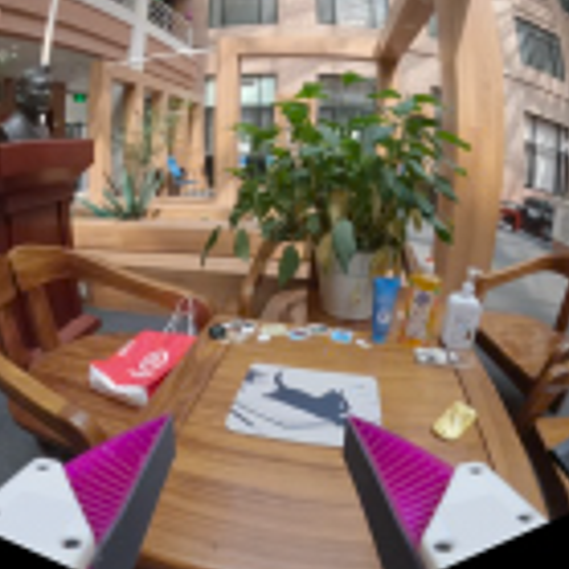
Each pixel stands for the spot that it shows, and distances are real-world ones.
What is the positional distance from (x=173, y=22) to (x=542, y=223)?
8606 millimetres

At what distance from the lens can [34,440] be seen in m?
1.071

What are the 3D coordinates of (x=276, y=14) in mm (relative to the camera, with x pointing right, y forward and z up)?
(-55, 6520, 6252)

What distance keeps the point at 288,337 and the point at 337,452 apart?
379mm

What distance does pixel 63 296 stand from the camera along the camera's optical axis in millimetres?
1660

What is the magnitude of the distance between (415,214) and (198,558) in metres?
1.214

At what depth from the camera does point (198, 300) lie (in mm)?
1070

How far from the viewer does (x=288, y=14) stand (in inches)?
247.88

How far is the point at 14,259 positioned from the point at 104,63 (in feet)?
17.330

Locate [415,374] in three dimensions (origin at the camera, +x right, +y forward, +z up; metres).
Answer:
(0.284, 0.718, -0.191)

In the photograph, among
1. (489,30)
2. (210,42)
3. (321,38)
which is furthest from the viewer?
(210,42)

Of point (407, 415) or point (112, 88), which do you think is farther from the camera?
point (112, 88)

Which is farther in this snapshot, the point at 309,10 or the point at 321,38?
the point at 309,10

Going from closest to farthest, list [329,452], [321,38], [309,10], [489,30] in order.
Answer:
1. [329,452]
2. [489,30]
3. [321,38]
4. [309,10]

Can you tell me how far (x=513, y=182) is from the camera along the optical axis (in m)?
6.943

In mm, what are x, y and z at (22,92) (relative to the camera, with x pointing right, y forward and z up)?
(-1166, 1105, 891)

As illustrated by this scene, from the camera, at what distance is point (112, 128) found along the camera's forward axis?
211.10 inches

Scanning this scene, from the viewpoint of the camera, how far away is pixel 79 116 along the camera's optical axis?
6093 mm

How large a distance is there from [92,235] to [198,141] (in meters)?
5.621

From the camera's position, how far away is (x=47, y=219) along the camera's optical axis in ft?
4.823

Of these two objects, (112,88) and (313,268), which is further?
(112,88)

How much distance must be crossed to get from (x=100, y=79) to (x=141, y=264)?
173.78 inches

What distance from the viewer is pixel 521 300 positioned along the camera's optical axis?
2552mm
